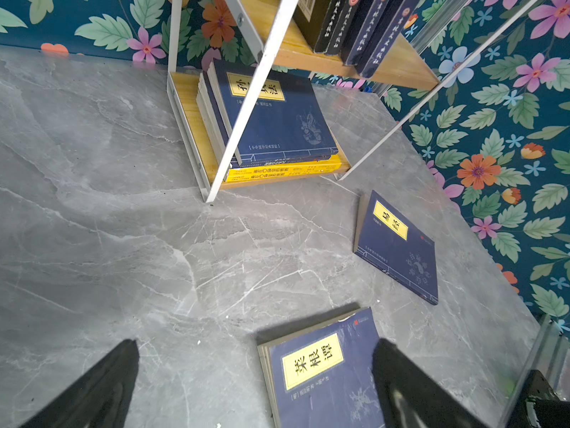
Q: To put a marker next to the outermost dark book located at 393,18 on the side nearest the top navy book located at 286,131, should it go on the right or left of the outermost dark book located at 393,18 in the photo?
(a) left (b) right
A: a
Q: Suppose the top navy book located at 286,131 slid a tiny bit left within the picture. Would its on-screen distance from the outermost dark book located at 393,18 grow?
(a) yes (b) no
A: a
